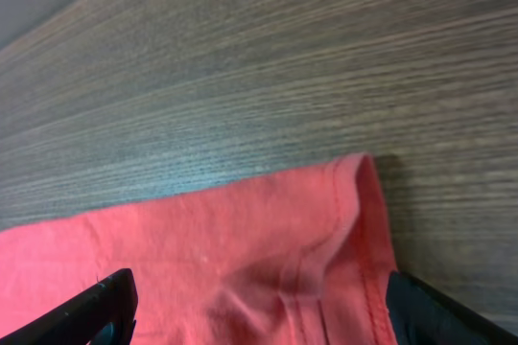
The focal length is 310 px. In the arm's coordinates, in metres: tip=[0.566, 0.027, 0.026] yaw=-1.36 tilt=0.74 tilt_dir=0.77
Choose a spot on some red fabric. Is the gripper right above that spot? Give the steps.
Red fabric: pixel (255, 254)
Spot straight below the gripper: (303, 273)
Offset right in the image ≈ -0.023 m
Offset up in the image ≈ 0.006 m
Image right, in the arm's axes = (cos(yaw), sin(yaw)) = (cos(-1.36), sin(-1.36)) = (0.209, -0.978)
Image up, in the arm's axes = (-sin(yaw), cos(yaw)) = (0.978, 0.209)
Move = offset right × image right + offset up × image up = -0.023 × (0.209, -0.978) + 0.006 × (0.978, 0.209) = (0.001, 0.024) m
New position = tip + move = (0.566, 0.027) + (0.001, 0.024) = (0.567, 0.051) m
Length of the move = √(0.001² + 0.024²) = 0.024 m
Lined up (within 0.02 m)? 0.024 ≥ 0.02, so no
